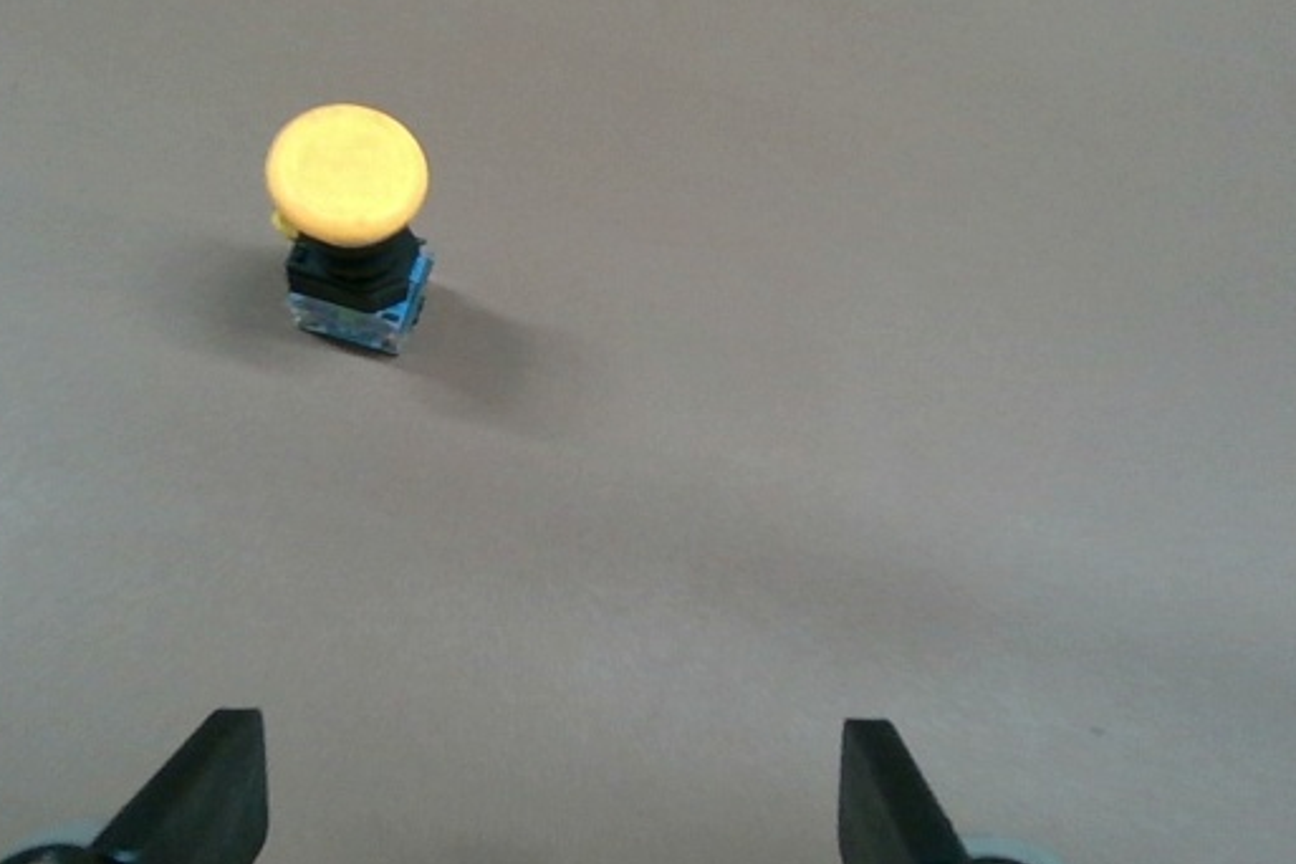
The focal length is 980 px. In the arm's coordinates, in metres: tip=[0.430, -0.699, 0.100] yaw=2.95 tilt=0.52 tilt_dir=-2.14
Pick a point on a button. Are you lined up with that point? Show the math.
Button: pixel (349, 218)
Spot straight below the gripper: (497, 790)
Offset right in the picture ≈ -0.047 m
Offset up in the picture ≈ 0.126 m
Picture right, in the arm's axes = (cos(yaw), sin(yaw)) = (cos(2.95), sin(2.95)) = (-0.982, 0.190)
Picture up, in the arm's axes = (-sin(yaw), cos(yaw)) = (-0.190, -0.982)
Move = offset right × picture right + offset up × picture up = -0.047 × (-0.982, 0.190) + 0.126 × (-0.190, -0.982) = (0.022, -0.133) m
New position = tip + move = (0.430, -0.699) + (0.022, -0.133) = (0.452, -0.832) m
Distance to move = √(0.022² + (-0.133)²) = 0.135 m
Lined up (within 0.02 m)? 0.135 ≥ 0.02, so no
